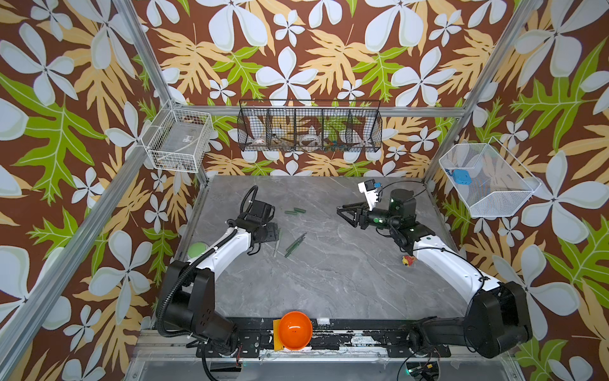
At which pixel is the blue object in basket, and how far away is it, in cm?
(461, 177), 86.5 cm
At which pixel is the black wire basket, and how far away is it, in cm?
(312, 126), 100.9 cm
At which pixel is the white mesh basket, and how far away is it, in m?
(499, 185), 0.796 m
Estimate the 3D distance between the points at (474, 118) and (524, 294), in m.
0.773
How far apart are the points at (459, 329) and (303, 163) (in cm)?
89.8
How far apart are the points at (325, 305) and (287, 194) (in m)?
0.556
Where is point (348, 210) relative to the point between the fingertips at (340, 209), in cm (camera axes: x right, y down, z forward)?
1.5, 0.1, -5.3
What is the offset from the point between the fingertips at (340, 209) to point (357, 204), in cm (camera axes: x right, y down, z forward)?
5.7, -1.7, -0.3
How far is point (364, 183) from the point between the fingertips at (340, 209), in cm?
12.2
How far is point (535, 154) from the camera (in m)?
0.666
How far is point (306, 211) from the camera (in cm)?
110.3
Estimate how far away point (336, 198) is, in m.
1.152
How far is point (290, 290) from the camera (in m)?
0.871
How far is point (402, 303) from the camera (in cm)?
84.1
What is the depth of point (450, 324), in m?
0.540
